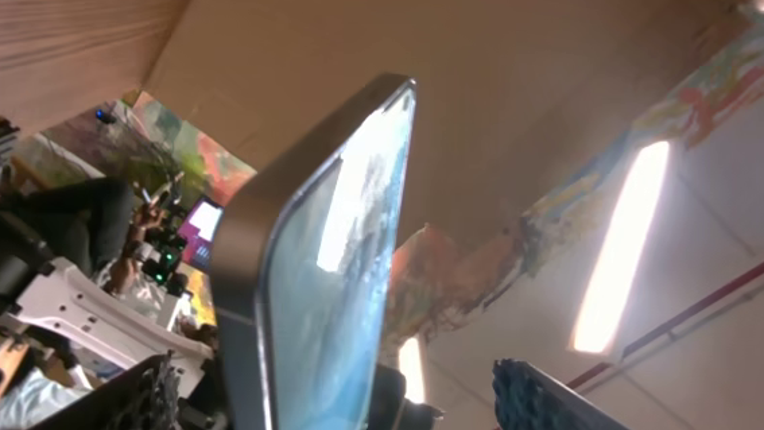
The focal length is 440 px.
Check the length of the long bright light at [605, 298]. Use meters. Round it. Answer: It comes to about 1.1m.
